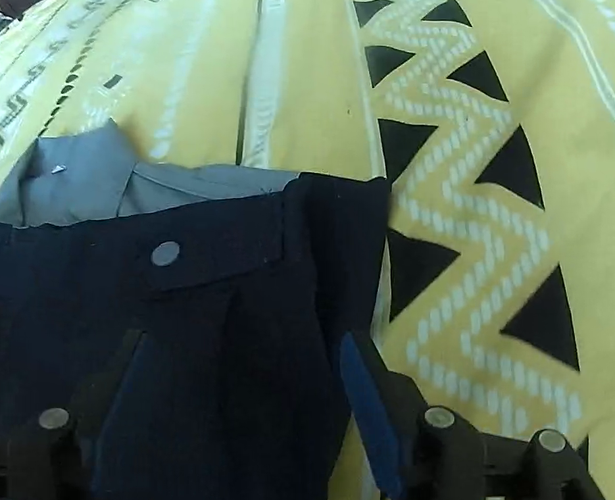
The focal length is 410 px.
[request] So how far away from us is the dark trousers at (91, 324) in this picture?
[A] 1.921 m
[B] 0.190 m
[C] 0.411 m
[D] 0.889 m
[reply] [B]
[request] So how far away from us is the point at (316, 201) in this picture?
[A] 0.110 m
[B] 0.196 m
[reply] [B]
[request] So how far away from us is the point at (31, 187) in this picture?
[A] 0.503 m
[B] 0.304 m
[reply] [B]
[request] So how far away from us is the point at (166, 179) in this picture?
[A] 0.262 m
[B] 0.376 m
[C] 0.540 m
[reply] [A]
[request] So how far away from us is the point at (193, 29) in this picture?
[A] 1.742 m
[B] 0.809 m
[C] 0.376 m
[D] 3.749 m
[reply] [C]
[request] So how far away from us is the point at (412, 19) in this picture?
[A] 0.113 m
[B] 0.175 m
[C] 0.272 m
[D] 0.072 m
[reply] [C]
